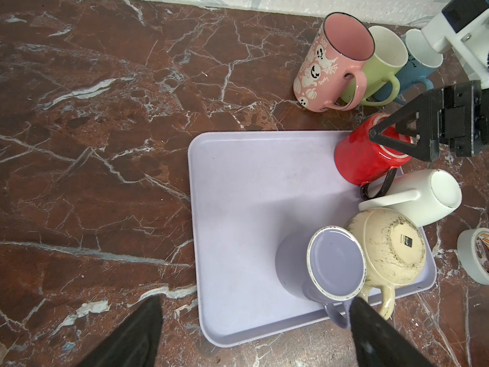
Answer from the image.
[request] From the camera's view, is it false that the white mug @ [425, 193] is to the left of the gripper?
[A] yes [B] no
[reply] A
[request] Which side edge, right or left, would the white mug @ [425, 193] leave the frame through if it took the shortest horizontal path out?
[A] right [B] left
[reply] A
